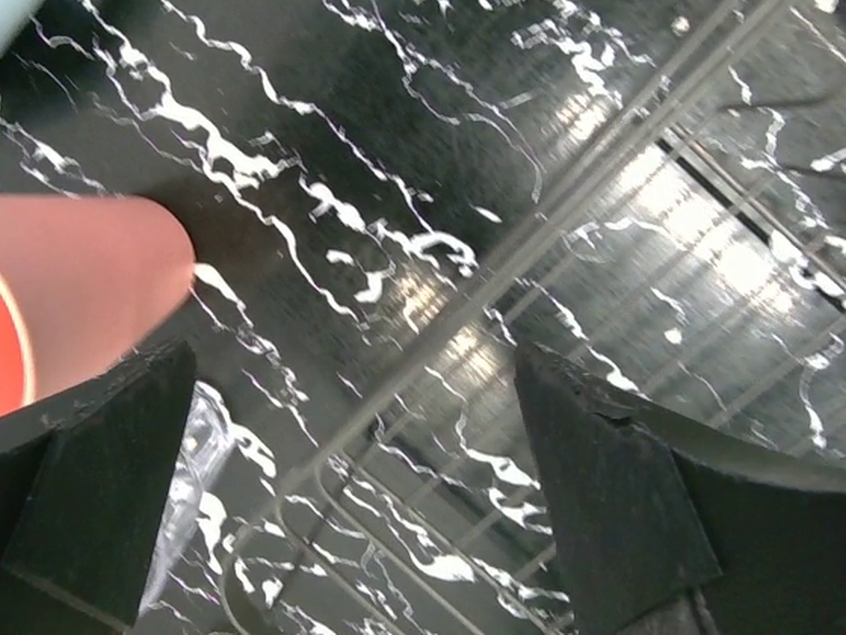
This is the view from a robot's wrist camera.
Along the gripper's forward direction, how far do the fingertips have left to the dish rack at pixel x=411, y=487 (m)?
0.029 m.
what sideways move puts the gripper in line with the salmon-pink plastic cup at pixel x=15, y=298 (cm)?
9.2 cm left.
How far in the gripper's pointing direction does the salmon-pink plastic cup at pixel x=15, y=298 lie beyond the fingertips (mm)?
15 mm.
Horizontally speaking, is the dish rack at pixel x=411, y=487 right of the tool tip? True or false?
True.
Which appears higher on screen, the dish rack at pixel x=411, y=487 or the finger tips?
The finger tips.
